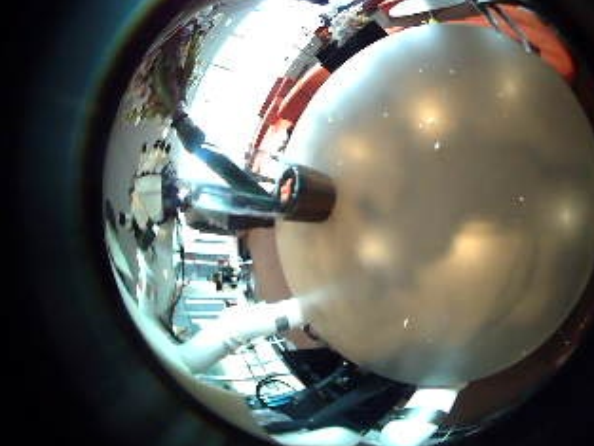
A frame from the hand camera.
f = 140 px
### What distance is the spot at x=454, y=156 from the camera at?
approximately 86 millimeters

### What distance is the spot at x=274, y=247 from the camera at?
approximately 2887 millimeters

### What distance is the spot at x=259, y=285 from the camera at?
approximately 4029 millimeters

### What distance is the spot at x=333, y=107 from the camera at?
approximately 315 millimeters

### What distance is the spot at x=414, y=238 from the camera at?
approximately 144 millimeters

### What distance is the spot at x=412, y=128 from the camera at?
approximately 132 millimeters

